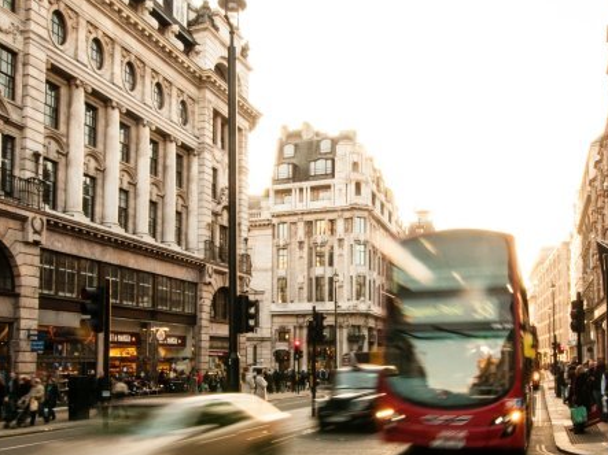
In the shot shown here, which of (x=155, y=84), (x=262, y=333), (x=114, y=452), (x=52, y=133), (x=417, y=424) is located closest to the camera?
(x=114, y=452)

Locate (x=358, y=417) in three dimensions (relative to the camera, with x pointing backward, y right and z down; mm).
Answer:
(-17369, 1484, 5171)

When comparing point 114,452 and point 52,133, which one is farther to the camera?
point 52,133

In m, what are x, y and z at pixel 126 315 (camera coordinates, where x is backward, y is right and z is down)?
(-32.99, -8.87, 4.54)

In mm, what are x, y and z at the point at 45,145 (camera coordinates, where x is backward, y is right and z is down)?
(-29485, -11196, -3405)

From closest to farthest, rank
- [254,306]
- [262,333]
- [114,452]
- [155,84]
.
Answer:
[114,452], [254,306], [155,84], [262,333]

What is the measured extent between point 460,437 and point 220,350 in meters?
32.9

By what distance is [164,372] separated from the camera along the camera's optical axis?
34.5 m

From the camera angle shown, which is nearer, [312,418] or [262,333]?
[312,418]

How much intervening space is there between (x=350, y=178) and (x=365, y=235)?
280 inches

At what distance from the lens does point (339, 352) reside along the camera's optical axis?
2946 inches

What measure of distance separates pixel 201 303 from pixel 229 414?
31310mm

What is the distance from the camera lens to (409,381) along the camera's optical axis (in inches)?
473

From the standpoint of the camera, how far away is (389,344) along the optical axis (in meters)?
12.5

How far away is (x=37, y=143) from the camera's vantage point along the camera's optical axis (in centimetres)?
2836

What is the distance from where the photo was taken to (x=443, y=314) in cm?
1210

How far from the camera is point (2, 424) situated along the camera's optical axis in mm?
21644

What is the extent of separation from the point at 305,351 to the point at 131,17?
4948 cm

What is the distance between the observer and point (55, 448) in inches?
300

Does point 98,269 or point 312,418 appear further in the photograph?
point 98,269

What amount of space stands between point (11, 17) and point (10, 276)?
1067 centimetres

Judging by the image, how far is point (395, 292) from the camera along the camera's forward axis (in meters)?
12.7

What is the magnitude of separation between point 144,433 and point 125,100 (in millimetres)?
29221
